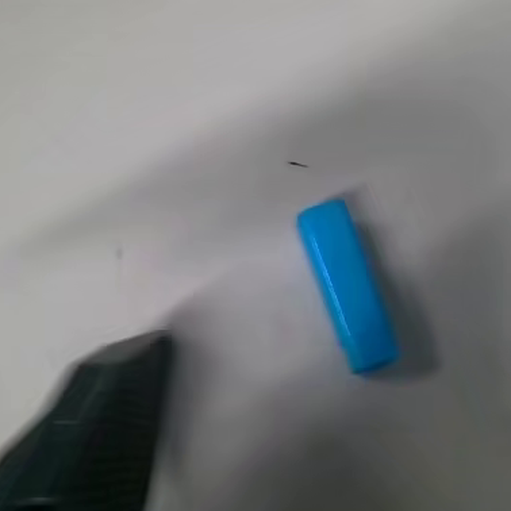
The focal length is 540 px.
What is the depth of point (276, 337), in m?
0.10
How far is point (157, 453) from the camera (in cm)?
9.5
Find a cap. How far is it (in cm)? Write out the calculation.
Location: (346, 285)
Endpoints: (317, 206), (378, 367)
Apparent size = sqrt((378 - 317)^2 + (367 - 206)^2) = 172 px
True size: about 3.4 cm
Depth = focal length * true size / apparent size = 540 * 3.4 / 172 = 10.7 cm
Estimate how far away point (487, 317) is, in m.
0.10
